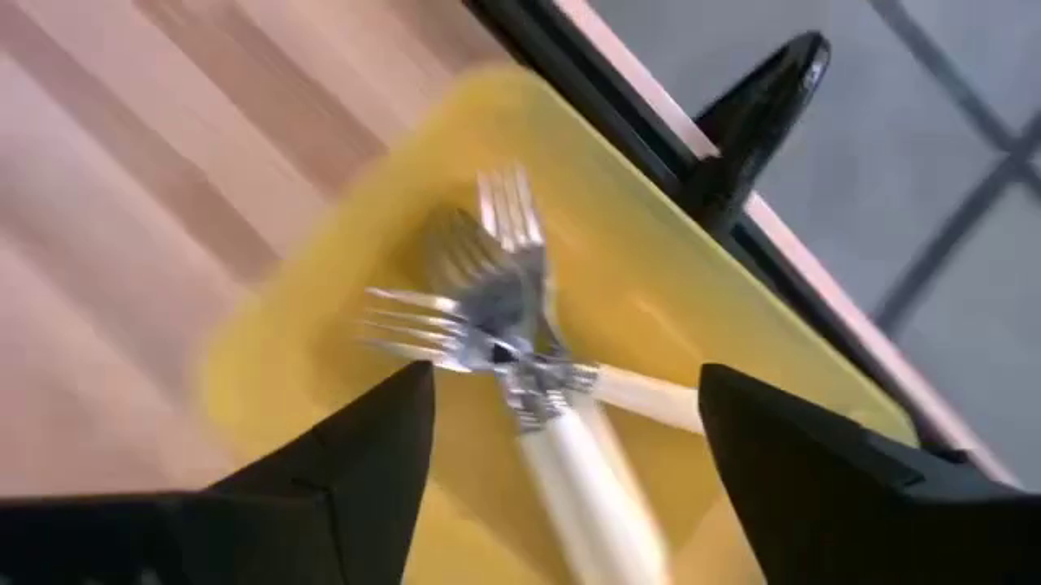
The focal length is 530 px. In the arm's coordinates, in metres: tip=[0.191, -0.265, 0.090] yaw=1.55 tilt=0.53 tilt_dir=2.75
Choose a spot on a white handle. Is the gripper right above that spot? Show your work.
White handle: at (605, 533)
Going straight down, the gripper lands at: (512, 371)
Offset right in the image ≈ 0.036 m
Offset up in the image ≈ -0.060 m
Image right, in the arm's axes = (cos(yaw), sin(yaw)) = (cos(1.55), sin(1.55)) = (0.021, 1.000)
Image up, in the arm's axes = (-sin(yaw), cos(yaw)) = (-1.000, 0.021)
Move = offset right × image right + offset up × image up = 0.036 × (0.021, 1.000) + (-0.060) × (-1.000, 0.021) = (0.061, 0.035) m
New position = tip + move = (0.191, -0.265) + (0.061, 0.035) = (0.252, -0.230) m
Length of the move = √(0.061² + 0.035²) = 0.070 m
Lined up (within 0.02 m)? 0.070 ≥ 0.02, so no
